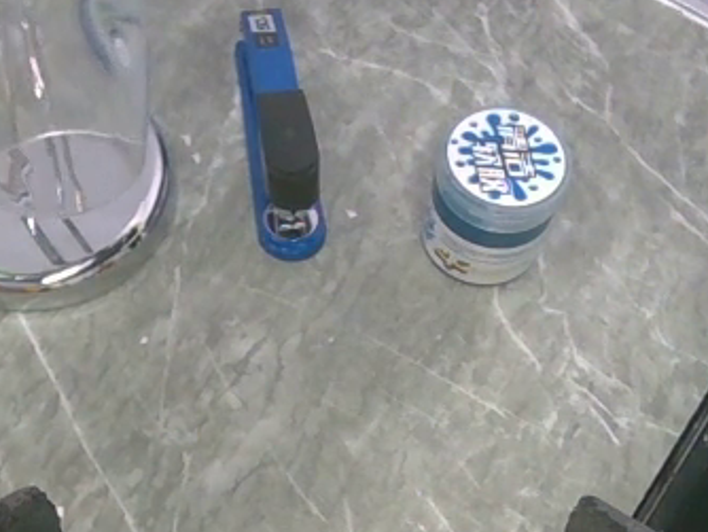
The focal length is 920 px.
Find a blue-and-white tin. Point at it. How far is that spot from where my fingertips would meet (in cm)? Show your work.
Where the fingertips would meet: pixel (309, 507), depth ≈ 14.9 cm
Blue-and-white tin: pixel (503, 162), depth ≈ 44.3 cm
Ahead = object depth − fingertip depth = 44.3 − 14.9 = 29.4 cm
Right of the fingertips ≈ 8.2 cm
Down from the fingertips ≈ -13.2 cm
Distance = √(ahead² + right² + down²) = √(29.4² + 8.2² + (-13.2)²) = 33.3 cm
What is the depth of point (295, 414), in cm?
45.8
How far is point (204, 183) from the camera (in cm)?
51.1
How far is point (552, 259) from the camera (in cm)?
50.4
